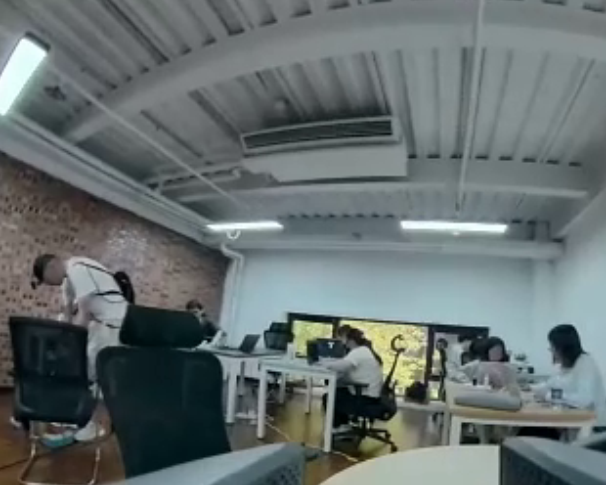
Need depth of point (346, 335) from the camera. I need it in m. Answer in a sentence.
From the lens, point (346, 335) is about 2.64m away.
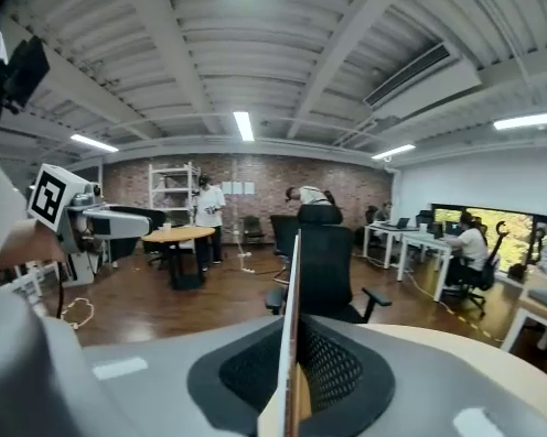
Need depth of point (429, 291) from the camera. I need it in m. Answer in a sentence.
From the lens, point (429, 291) is about 1.53m away.
